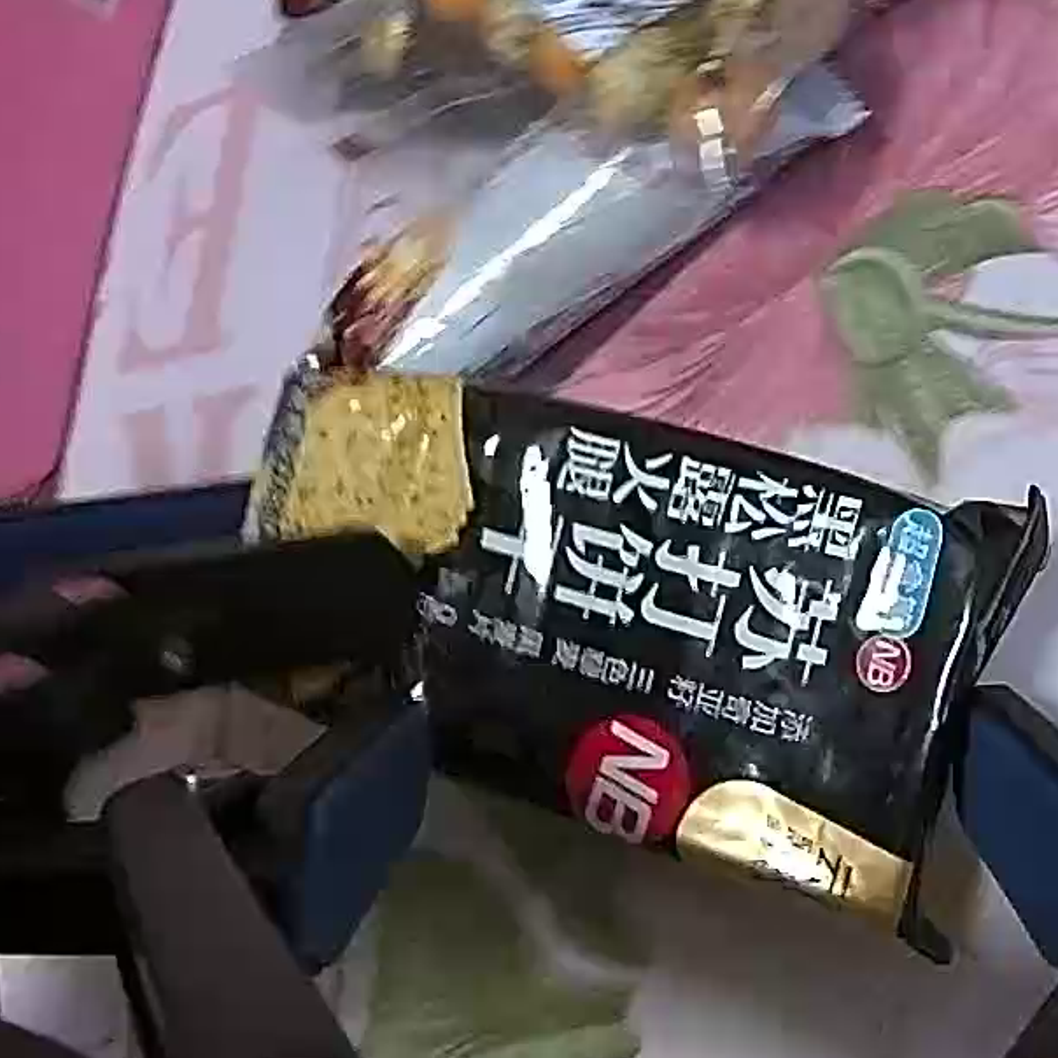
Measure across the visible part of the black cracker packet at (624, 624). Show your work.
Actual size ≈ 5.1 cm
Edges: (577, 818), (672, 428)
Size in the image = √((672 − 577)² + (818 − 428)²) = 401 px
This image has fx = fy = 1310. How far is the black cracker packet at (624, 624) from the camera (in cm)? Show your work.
Depth = focal length × actual size / size in the image = 1310 × 5.1 / 401 = 16.7 cm
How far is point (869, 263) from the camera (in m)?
0.19
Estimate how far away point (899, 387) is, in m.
0.18
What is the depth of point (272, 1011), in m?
0.06
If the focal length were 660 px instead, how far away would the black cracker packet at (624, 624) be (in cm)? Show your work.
Depth = focal length × actual size / size in the image = 660 × 5.1 / 401 = 8.4 cm
